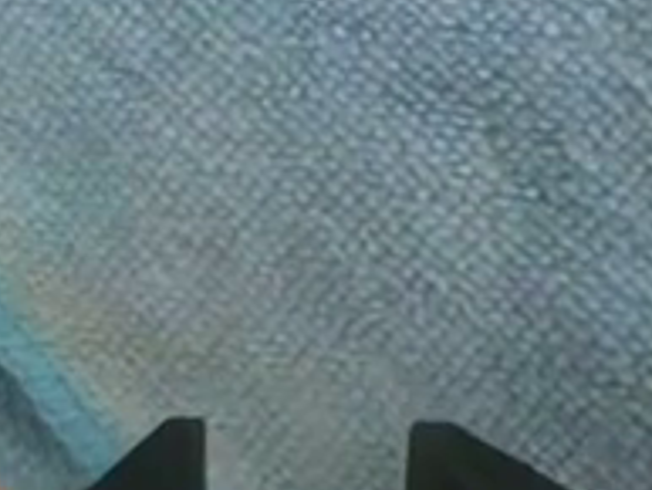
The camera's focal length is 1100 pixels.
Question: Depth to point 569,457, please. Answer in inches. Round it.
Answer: 4 inches

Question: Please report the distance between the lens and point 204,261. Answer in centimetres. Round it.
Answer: 12 centimetres

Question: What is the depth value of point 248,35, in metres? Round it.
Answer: 0.12 metres

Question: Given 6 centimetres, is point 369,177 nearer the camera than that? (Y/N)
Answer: N

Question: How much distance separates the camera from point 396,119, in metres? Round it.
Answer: 0.12 metres

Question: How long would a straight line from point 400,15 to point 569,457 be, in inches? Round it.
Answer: 2 inches

